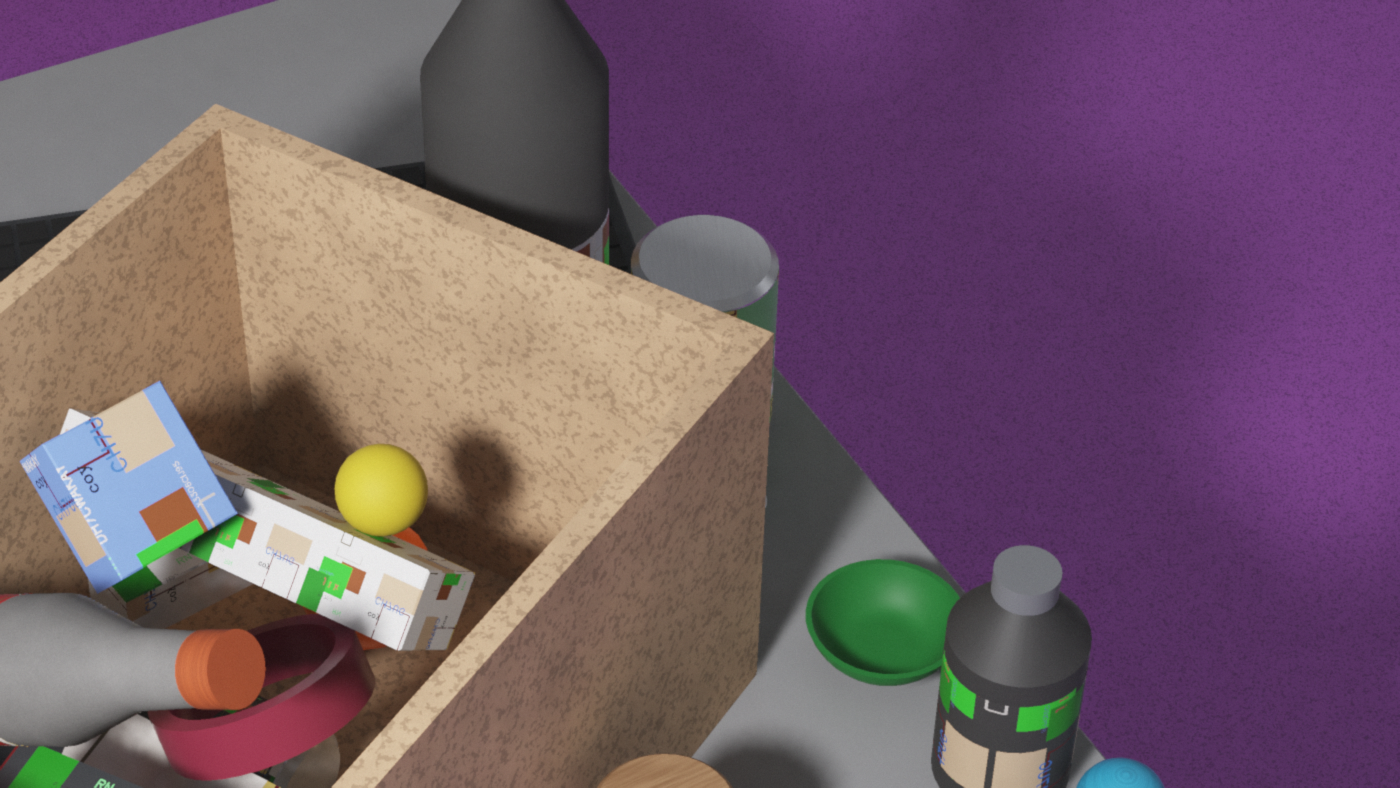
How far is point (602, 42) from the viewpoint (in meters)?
2.83

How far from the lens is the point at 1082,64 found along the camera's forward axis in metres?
2.82

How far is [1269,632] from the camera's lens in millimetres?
2279

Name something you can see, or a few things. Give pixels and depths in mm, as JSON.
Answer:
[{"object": "box", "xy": [128, 486], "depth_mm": 1208}, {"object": "ball", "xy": [381, 489], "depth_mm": 1232}]

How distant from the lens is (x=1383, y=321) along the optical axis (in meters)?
2.55

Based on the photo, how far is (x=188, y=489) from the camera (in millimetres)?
1220

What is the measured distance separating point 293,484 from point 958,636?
1.245 feet

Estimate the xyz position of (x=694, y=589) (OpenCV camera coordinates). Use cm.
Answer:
(-0.2, 8.6, 128.1)

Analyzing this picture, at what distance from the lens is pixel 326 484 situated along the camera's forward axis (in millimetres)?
1472

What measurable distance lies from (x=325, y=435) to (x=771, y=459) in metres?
0.23

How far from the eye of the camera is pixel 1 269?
1.58m

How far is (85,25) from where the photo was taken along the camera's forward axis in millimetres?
2829

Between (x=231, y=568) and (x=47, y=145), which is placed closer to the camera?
(x=231, y=568)

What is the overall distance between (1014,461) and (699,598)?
3.782 ft

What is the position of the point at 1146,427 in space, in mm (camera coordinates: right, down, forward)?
(375, 28, 2446)

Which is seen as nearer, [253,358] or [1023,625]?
[1023,625]

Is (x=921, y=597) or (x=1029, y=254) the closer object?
(x=921, y=597)

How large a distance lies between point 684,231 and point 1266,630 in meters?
0.97
